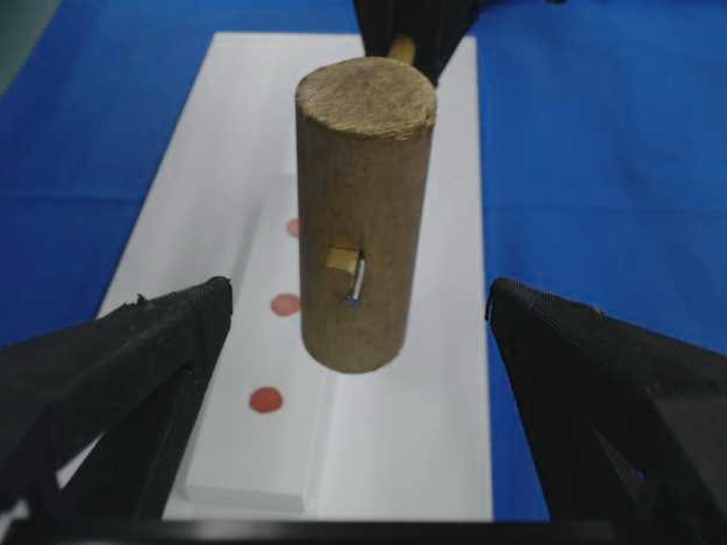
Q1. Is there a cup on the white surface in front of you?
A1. No, there is no cup on the white surface.

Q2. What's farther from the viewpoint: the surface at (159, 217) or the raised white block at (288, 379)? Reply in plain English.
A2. The surface at (159, 217) sits farther back.

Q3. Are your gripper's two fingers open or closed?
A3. Open.

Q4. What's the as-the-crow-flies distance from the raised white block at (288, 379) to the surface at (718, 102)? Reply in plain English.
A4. Around 16.5 inches, point to point.

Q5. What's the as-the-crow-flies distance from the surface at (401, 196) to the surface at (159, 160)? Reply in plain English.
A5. Close to 14.5 inches.

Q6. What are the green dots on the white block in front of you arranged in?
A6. The dots are red, in a row.

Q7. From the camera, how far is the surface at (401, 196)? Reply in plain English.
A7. It's 8.9 inches away.

